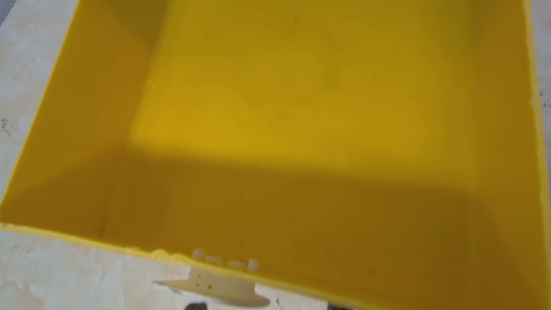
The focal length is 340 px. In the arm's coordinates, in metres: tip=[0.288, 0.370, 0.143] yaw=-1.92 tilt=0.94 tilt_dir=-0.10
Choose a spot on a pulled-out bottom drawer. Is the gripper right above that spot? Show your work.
Pulled-out bottom drawer: pixel (314, 70)
Where the gripper would land: (337, 294)
Error right in the image ~ 0.010 m (measured parallel to the ground, though from here the point appears left of the landing spot)
Error up in the image ~ 0.088 m
Image right, in the arm's axes = (cos(yaw), sin(yaw)) = (cos(-1.92), sin(-1.92)) = (-0.342, -0.940)
Image up, in the arm's axes = (-sin(yaw), cos(yaw)) = (0.940, -0.342)
Move = error right * image right + error up * image up = 0.010 * (-0.342, -0.940) + 0.088 * (0.940, -0.342) = (0.079, -0.039) m
Target = tip + move = (0.288, 0.370) + (0.079, -0.039) = (0.367, 0.331) m
Length of the move = sqrt(0.079**2 + (-0.039)**2) = 0.088 m
Lined up (within 0.02 m)? 0.088 >= 0.02, so no
